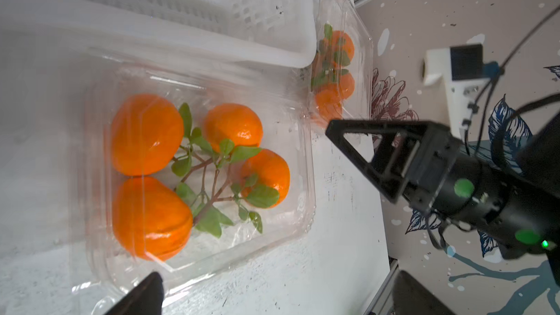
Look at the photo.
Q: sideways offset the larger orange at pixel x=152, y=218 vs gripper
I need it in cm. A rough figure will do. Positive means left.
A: +8
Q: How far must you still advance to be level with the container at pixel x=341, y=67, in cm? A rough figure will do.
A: 36
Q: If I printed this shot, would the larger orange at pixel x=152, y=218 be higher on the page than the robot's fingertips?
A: yes
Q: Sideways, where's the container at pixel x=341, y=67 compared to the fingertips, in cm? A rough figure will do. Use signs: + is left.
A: -11
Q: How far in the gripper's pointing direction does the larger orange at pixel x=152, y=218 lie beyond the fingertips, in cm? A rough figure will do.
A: 6
